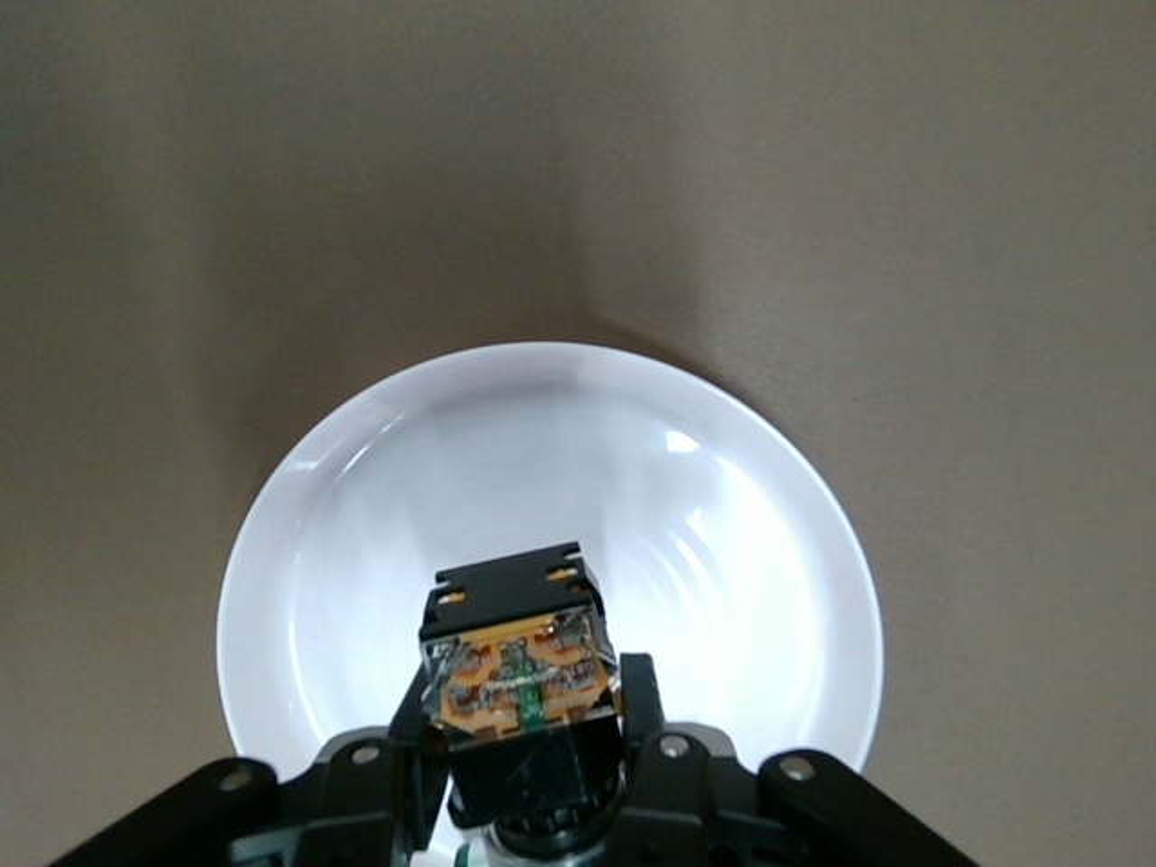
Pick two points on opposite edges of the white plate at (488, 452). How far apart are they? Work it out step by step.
Real size ≈ 17.3 cm
Edges: (229, 564), (860, 552)
Size in the image = √((860 − 229)² + (564 − 552)²) = 631 px
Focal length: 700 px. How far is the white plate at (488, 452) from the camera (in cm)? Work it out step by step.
Distance = focal length × real size / size in the image = 700 × 17.3 / 631 = 19.2 cm
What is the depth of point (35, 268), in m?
0.20
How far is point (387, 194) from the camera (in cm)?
18.9
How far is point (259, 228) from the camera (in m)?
0.19
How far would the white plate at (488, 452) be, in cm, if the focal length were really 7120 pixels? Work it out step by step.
Distance = focal length × real size / size in the image = 7120 × 17.3 / 631 = 195.2 cm
